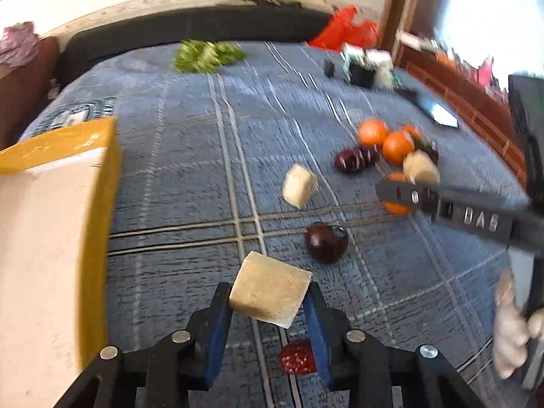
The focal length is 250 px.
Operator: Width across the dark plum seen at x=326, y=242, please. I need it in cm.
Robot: Maybe 2.9 centimeters.
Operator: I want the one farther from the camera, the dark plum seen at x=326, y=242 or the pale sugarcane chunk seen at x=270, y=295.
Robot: My answer is the dark plum.
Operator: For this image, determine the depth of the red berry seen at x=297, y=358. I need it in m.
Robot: It's roughly 0.112 meters from the lens.
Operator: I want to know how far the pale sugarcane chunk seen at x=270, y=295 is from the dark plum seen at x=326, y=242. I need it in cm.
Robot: 6.0 centimeters or so.
